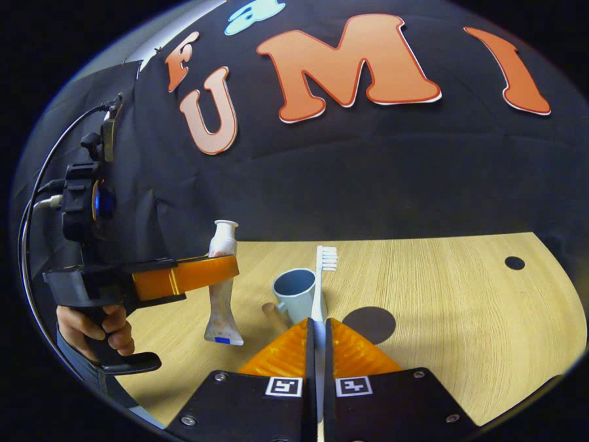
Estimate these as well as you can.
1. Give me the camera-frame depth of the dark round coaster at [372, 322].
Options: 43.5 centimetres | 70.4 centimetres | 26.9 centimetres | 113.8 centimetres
26.9 centimetres
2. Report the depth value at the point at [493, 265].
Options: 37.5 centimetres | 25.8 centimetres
25.8 centimetres
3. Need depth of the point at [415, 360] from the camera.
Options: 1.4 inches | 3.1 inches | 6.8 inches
6.8 inches
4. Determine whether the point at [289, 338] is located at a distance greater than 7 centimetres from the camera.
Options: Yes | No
Yes
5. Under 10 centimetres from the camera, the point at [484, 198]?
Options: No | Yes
No
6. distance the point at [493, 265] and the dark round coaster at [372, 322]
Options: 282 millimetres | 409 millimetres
282 millimetres
